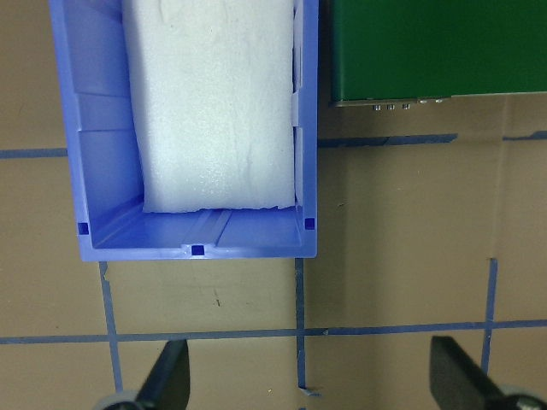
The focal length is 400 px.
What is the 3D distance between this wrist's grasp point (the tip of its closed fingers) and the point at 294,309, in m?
0.35

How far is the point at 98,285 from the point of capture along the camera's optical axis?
0.49 m

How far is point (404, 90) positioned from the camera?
14.61 inches

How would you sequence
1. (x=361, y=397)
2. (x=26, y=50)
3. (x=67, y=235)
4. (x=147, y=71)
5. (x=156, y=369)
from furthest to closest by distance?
(x=361, y=397) > (x=67, y=235) > (x=26, y=50) > (x=147, y=71) > (x=156, y=369)

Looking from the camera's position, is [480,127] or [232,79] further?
[480,127]

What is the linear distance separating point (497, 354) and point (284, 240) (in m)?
0.37

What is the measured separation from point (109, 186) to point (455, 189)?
0.38 m

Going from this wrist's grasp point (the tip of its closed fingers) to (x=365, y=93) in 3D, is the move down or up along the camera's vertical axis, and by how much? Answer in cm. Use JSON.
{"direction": "up", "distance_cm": 16.4}

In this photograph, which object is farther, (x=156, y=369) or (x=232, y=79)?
(x=232, y=79)

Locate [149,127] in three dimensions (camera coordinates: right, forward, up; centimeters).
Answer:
(-13.3, 41.8, 8.3)

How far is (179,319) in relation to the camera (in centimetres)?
50.5

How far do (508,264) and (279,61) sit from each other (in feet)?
1.21

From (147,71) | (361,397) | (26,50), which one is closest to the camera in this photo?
(147,71)

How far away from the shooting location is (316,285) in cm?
49.6

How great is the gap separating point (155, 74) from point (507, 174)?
41.2 centimetres

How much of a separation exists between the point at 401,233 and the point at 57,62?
39.4 centimetres

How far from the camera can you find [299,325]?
1.666 ft

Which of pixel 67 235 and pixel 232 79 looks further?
pixel 67 235

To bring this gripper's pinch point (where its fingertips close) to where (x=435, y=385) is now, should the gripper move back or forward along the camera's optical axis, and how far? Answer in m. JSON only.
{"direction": "back", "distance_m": 0.020}

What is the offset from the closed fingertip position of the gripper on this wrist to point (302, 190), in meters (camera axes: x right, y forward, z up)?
(0.010, 0.166, 0.071)

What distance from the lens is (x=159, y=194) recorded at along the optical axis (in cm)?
43.2

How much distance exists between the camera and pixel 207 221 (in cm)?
41.0

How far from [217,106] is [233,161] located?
59 mm

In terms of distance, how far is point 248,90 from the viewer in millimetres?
411

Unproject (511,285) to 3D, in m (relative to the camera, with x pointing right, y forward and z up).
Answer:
(0.296, 0.498, -0.100)

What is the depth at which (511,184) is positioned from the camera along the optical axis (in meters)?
0.47

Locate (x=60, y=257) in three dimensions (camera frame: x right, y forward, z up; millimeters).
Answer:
(-265, 486, -63)
